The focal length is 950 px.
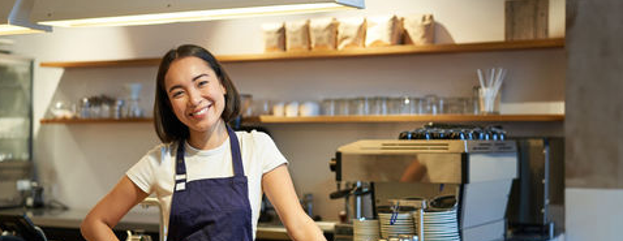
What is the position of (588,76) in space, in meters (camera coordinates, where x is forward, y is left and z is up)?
(4.27, -1.24, 0.20)

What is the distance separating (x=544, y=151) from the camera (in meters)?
4.49

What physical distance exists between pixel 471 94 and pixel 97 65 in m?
2.48

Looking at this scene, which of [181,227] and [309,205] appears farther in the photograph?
[309,205]

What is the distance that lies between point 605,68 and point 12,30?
2.53m

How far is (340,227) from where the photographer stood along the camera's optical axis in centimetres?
402

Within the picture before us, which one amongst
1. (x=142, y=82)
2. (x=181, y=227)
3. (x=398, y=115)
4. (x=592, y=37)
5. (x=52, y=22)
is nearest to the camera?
(x=181, y=227)

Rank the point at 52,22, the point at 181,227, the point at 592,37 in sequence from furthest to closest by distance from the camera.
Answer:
the point at 592,37 → the point at 52,22 → the point at 181,227

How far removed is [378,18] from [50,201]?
2746 mm

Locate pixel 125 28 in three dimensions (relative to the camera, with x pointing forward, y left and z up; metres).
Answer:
(6.24, 1.23, 0.61)

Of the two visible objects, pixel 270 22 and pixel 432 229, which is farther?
pixel 270 22

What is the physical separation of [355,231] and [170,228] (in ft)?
3.88

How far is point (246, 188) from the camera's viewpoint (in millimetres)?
2233

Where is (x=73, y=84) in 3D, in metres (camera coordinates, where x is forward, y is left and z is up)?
(6.42, 1.62, 0.25)

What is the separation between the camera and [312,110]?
17.8 ft

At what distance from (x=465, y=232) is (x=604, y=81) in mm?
1210

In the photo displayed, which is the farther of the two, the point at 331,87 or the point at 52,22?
the point at 331,87

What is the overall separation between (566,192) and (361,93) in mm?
1502

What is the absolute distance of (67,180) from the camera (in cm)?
647

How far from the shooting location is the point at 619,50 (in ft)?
13.8

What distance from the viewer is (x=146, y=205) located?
2.81 meters

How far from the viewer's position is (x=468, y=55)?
5.19 meters

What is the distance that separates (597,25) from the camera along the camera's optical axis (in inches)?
168
